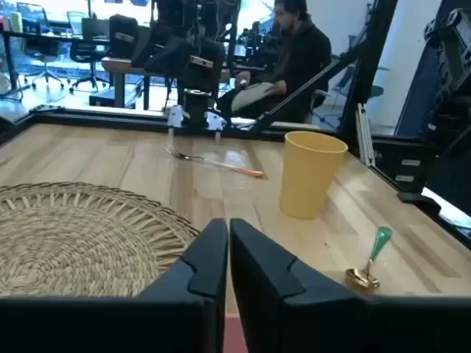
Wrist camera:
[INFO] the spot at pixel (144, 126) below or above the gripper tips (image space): Above
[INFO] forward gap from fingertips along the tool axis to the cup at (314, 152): 28.1 cm
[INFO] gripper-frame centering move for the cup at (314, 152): Right: 12.9 cm; down: 4.6 cm
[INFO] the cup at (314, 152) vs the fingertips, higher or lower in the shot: Higher
